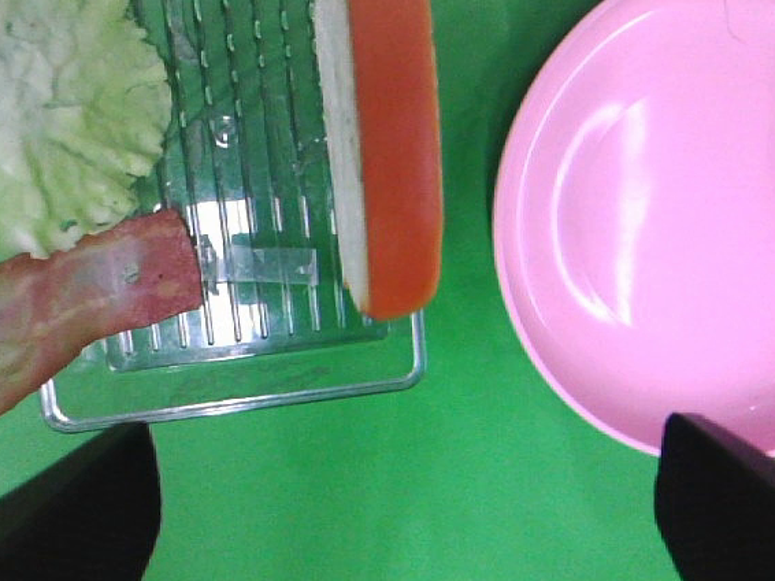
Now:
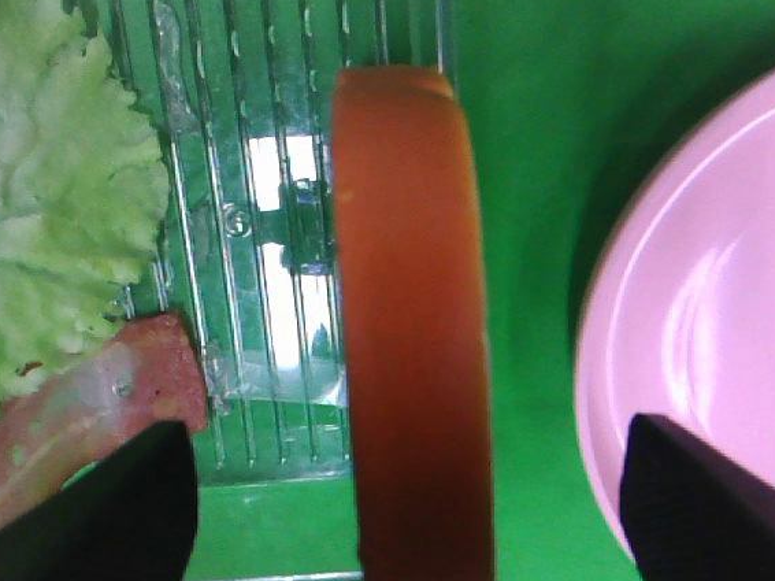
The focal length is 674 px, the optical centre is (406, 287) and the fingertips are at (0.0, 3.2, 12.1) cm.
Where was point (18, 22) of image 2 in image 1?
out of view
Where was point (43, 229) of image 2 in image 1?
[81, 120]
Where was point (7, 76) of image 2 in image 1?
[56, 2]
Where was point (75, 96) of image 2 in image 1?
[103, 26]
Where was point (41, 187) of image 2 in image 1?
[79, 89]
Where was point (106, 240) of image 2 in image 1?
[123, 141]
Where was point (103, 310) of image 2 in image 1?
[123, 192]
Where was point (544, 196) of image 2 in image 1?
[462, 108]
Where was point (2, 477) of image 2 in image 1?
[45, 316]
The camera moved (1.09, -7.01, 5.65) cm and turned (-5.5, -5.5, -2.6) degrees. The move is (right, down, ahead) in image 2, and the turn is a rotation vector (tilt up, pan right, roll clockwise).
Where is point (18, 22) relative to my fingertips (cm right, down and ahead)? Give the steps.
In image 1: out of view, so can't triangulate
Estimated depth ≈ 17.7 cm
Right of the camera = (x − centre x) × depth ÷ focal length = (18 − 406) × 17.7 ÷ 674 = -10.2 cm
Down from the camera = (y − centre y) × depth ÷ focal length = (22 − 287) × 17.7 ÷ 674 = -7.0 cm
Offset = (right, down, depth) − fingertips = (-10.2, -7.0, 17.7) − (0.0, 3.2, 12.1) = (-10.2, -10.2, 5.6) cm
If I closed now, would that point be between the fingertips? no
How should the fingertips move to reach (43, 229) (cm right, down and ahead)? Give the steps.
In image 1: (81, 120)
Lens distortion: small
With the camera's turn undone = (81, 120) rotated by (5.5, 5.5, 2.6) degrees = (158, 45)
Disparity in y = 45 − 229 = -184 px
Pixels from centre = 45 − 287 = -242 px
Depth = (focal length × move down − pixels from centre × move ahead) ÷ disparity = (674 × (-7.01) − (-242) × 5.65) ÷ (-184) = (-4724.74 − (-1367.3)) ÷ (-184) = -3357.44 ÷ (-184) = 18.2 cm
Right of the camera = (x − centre x) × depth ÷ focal length = (43 − 406) × 18.2 ÷ 674 = -9.8 cm
Down from the camera = (y − centre y) × depth ÷ focal length = (229 − 287) × 18.2 ÷ 674 = -1.6 cm
Offset = (right, down, depth) − fingertips = (-9.8, -1.6, 18.2) − (0.0, 3.2, 12.1) = (-9.8, -4.8, 6.1) cm
If I closed now, would that point be between the fingertips? no
